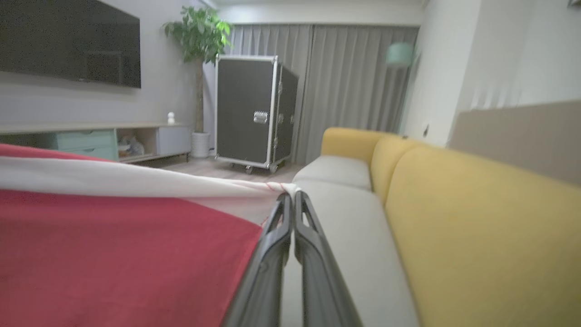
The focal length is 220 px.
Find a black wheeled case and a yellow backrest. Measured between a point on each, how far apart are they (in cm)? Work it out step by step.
Black wheeled case: at (257, 83), depth ≈ 243.4 cm
Yellow backrest: at (484, 217), depth ≈ 42.6 cm
Offset across the image ≈ 136.3 cm
Depth offset = 243.4 − 42.6 = 200.8 cm
Distance = √(offset across the image² + depth offset²) = √(136.3² + 200.8²) = 242.7 cm
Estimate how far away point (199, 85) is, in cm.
316.8
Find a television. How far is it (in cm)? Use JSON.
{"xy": [69, 39], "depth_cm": 171.4}
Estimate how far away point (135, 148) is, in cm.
243.5
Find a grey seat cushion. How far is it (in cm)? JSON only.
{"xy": [347, 207], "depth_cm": 105.2}
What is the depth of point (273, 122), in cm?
251.5
